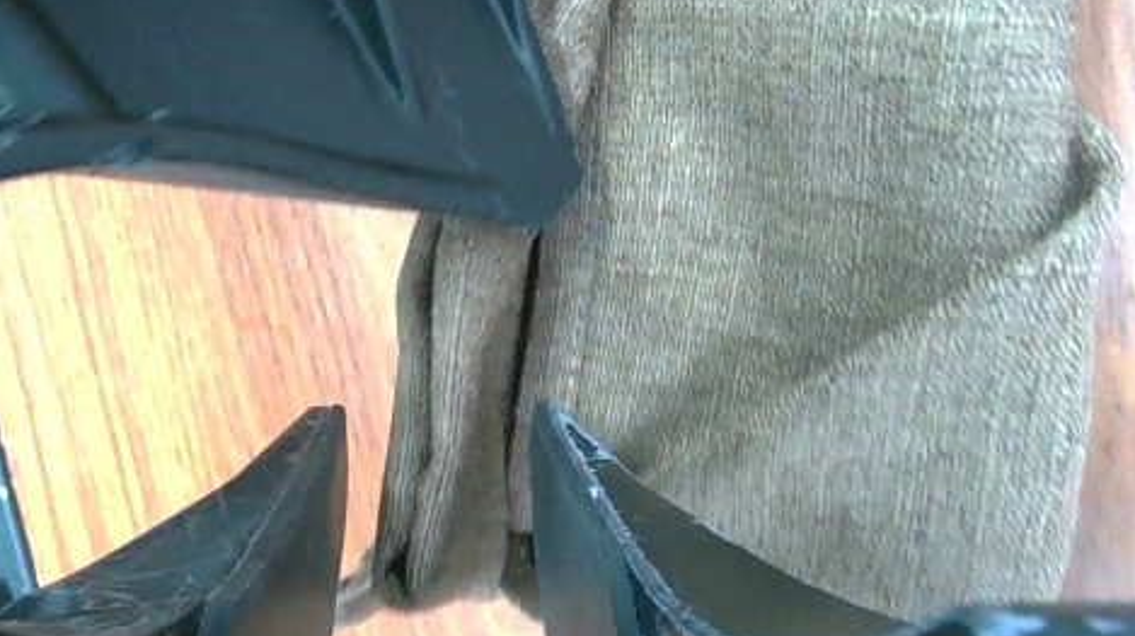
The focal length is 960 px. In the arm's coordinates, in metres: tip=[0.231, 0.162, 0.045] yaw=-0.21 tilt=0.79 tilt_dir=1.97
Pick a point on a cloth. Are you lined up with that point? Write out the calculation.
Cloth: at (807, 296)
Going straight down, the gripper lands at: (463, 408)
Error right in the image ≈ 0.051 m
Error up in the image ≈ 0.022 m
Image right, in the arm's axes = (cos(yaw), sin(yaw)) = (cos(-0.21), sin(-0.21)) = (0.978, -0.208)
Image up, in the arm's axes = (-sin(yaw), cos(yaw)) = (0.208, 0.978)
Move = error right * image right + error up * image up = 0.051 * (0.978, -0.208) + 0.022 * (0.208, 0.978) = (0.054, 0.011) m
New position = tip + move = (0.231, 0.162) + (0.054, 0.011) = (0.285, 0.173) m
Length of the move = sqrt(0.054^2 + 0.011^2) = 0.055 m
Lined up (within 0.02 m)? 0.055 >= 0.02, so no
